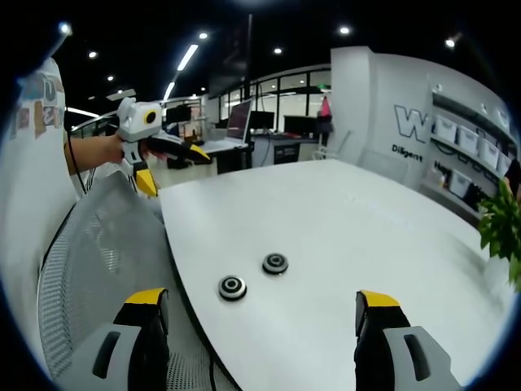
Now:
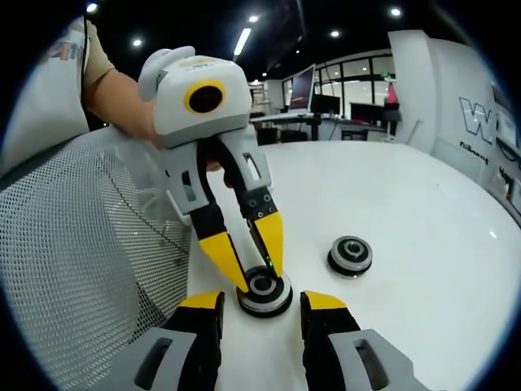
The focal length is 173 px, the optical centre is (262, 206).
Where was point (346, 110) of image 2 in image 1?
[280, 123]
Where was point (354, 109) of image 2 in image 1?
[288, 122]
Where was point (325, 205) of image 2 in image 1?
[258, 232]
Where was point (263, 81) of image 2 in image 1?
[201, 96]
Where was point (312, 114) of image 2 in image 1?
[246, 144]
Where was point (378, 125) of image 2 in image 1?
[311, 136]
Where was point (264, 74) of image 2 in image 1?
[202, 89]
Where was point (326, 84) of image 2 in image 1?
[262, 97]
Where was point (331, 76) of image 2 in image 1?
[268, 90]
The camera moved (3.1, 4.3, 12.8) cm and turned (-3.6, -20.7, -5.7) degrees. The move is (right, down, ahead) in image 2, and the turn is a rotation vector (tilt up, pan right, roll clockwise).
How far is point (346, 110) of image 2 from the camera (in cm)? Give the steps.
Same point in image 1: (280, 123)
Lens distortion: too large to triangulate
Estimated depth ≈ 311.6 cm
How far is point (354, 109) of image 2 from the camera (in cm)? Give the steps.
Same point in image 1: (288, 122)
Lens distortion: too large to triangulate
Estimated depth ≈ 253.0 cm
